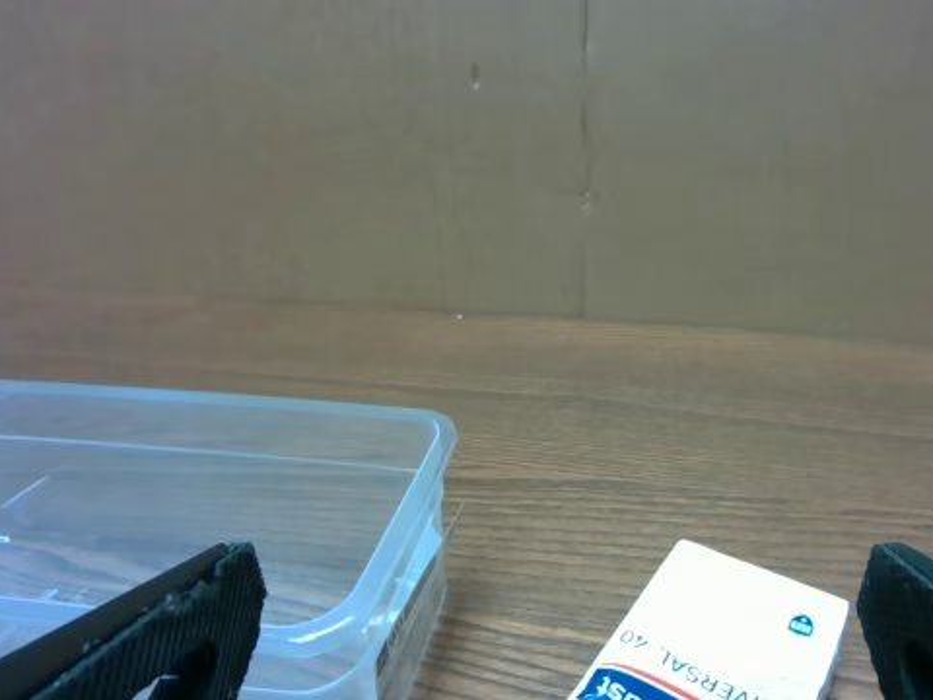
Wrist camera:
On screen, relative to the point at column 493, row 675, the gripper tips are higher.
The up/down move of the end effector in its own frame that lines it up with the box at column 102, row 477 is 0.140m down.
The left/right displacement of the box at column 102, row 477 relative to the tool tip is 0.253m left.
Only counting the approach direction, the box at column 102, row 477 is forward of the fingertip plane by 0.214m.
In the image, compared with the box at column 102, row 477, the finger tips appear lower.
